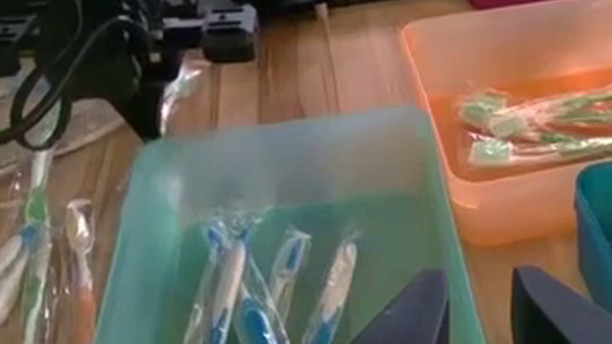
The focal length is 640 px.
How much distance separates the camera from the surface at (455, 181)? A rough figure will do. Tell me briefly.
It's 362 mm away.
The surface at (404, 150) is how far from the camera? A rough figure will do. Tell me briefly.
About 423 mm from the camera.
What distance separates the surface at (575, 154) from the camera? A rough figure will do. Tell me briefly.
Maybe 424 mm.
